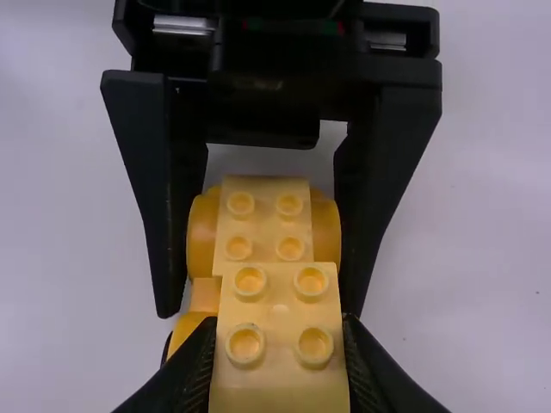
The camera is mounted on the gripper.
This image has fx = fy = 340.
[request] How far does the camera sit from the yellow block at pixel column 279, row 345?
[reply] 8.4 centimeters
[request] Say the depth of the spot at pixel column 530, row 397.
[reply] 12.4 centimeters
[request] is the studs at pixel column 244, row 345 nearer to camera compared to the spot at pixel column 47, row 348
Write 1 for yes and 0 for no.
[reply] 1
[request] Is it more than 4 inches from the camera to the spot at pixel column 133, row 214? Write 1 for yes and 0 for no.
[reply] 1
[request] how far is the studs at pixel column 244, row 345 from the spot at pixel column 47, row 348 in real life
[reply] 9.3 centimeters
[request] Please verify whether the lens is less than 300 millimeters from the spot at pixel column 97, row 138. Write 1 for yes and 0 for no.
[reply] 1
